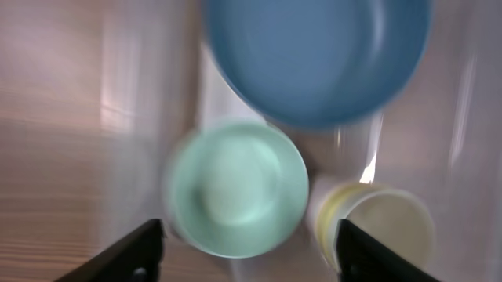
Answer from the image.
Operator: Relative to my gripper, is the blue bowl at (318, 57) on the left or the right?
Robot: right
Operator: In the robot's wrist image, does the tool tip move up or down to aim at the blue bowl at (318, 57)?
Robot: up
